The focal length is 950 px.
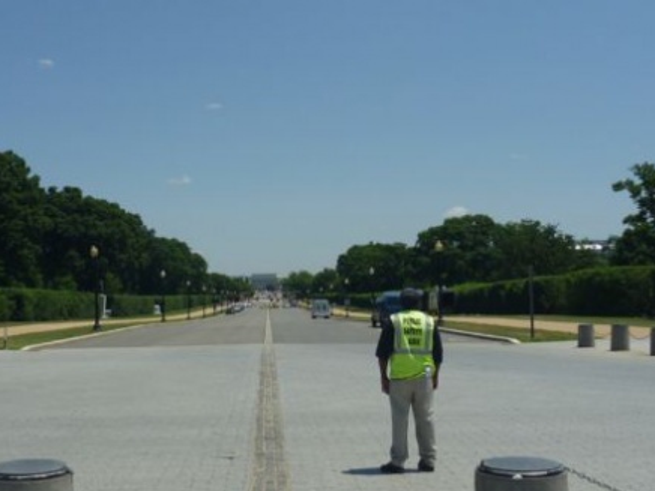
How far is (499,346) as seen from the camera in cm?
3321

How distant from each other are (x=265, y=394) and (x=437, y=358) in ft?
26.7

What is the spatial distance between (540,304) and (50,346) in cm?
4285

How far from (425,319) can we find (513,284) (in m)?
66.7

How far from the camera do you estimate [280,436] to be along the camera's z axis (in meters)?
12.1

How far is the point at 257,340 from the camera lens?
134 feet

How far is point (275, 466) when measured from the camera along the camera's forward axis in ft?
32.7

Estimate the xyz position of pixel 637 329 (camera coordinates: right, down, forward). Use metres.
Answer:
(12.88, 3.49, 40.79)

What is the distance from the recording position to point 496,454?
10.6 meters

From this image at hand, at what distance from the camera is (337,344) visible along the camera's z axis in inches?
1411

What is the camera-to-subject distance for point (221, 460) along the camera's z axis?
10.3 m

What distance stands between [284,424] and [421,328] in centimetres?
453

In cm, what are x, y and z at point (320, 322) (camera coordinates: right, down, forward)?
(-58, 605, 7522)

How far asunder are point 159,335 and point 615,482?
130 ft

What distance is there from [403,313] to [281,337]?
34.1m

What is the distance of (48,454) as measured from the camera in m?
10.5

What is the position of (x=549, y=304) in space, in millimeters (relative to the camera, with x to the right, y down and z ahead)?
(15432, 4080, 67903)

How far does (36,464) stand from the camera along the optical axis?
18.5 ft
